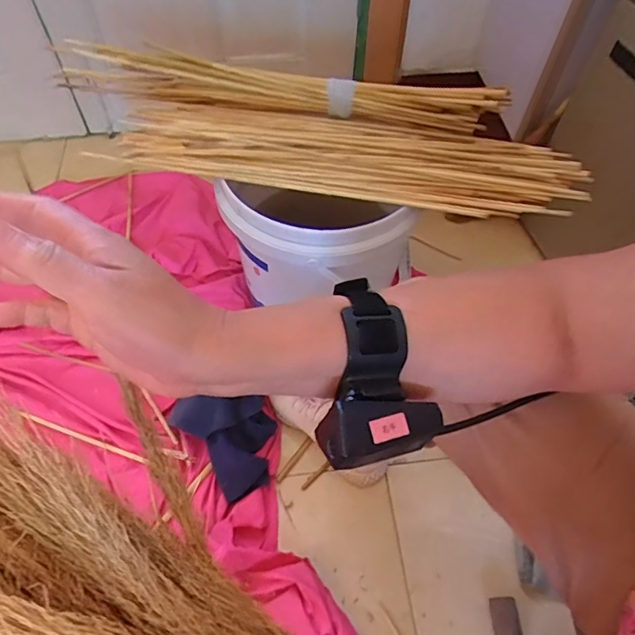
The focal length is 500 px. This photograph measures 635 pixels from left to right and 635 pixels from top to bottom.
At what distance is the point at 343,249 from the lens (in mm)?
610

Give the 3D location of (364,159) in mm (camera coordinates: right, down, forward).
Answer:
(59, -200, 633)

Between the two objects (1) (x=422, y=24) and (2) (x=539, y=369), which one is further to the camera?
(1) (x=422, y=24)

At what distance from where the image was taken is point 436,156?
63.7 cm

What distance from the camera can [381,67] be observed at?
1054mm

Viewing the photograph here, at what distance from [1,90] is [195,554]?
3.620 feet

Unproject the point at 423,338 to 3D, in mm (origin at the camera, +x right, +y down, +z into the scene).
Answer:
(60, 12, 284)

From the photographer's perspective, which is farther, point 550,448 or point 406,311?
point 550,448

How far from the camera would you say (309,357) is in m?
0.270

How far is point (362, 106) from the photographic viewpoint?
65.8cm

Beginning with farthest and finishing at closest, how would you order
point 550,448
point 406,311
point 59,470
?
point 550,448 > point 406,311 > point 59,470

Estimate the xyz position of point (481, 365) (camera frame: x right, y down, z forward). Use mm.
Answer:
(97, 28, 298)

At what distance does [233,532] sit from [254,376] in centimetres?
49.5

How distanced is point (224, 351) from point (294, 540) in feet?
1.803

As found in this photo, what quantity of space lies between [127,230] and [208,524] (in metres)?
0.557

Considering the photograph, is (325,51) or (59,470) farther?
(325,51)

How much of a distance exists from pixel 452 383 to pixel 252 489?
0.485 m

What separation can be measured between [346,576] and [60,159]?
1002 mm

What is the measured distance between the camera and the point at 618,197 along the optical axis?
789 mm

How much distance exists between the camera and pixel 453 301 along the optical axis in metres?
0.299

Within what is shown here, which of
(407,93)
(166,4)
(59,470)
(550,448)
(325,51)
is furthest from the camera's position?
(325,51)

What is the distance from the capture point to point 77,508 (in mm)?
240

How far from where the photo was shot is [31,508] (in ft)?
0.772
